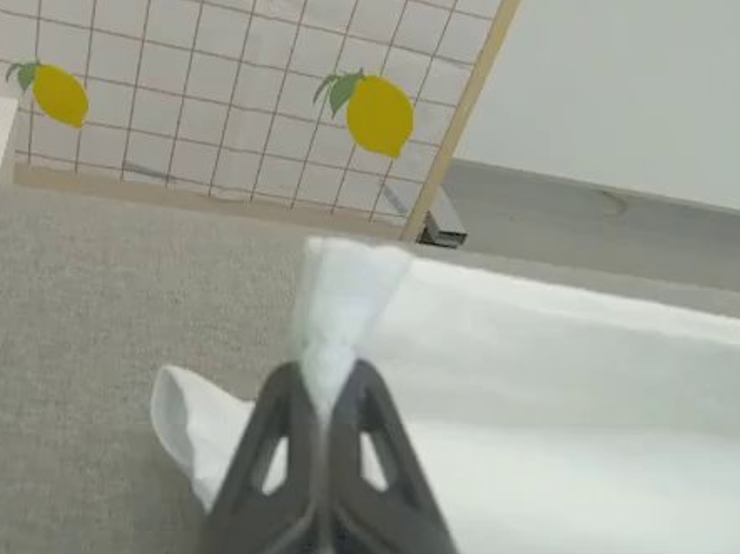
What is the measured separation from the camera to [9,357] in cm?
27.9

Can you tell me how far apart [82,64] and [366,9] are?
11.47 inches

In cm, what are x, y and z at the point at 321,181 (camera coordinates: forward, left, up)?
(96.6, 5.9, 11.3)

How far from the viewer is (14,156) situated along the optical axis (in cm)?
82.4

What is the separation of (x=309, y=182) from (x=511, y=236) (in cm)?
39.2

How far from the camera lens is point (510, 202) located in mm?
1324

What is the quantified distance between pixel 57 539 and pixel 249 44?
2.269 feet

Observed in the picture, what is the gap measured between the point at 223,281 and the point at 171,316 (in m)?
0.038

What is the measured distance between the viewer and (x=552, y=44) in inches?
44.51

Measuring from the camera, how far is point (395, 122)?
936mm

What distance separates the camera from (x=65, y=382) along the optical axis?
0.278 metres

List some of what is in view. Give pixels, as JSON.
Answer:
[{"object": "cloth", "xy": [730, 489]}]

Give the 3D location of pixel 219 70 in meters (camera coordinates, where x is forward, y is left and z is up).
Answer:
(0.855, 0.157, 0.214)

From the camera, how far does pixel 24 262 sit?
32.6cm

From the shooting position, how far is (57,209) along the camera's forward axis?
1.204ft
